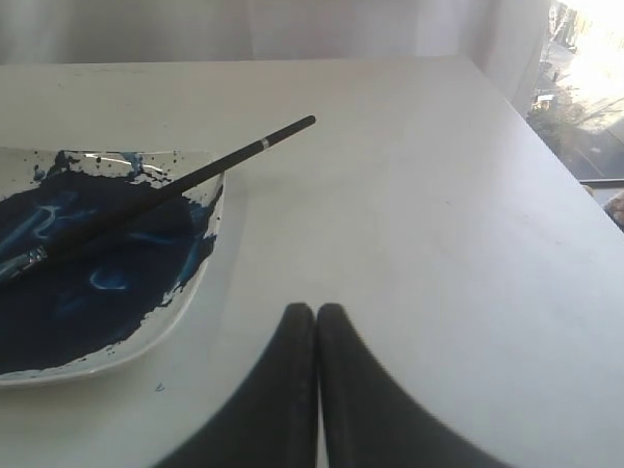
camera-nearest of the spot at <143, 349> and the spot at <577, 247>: the spot at <143, 349>
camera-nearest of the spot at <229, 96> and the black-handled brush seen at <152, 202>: the black-handled brush seen at <152, 202>
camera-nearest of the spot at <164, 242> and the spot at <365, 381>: the spot at <365, 381>
